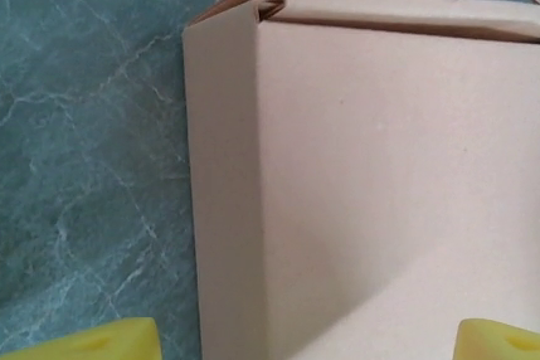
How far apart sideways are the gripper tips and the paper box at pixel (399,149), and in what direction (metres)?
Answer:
Right by 0.02 metres.
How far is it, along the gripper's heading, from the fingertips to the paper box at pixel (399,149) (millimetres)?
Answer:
Approximately 31 millimetres.
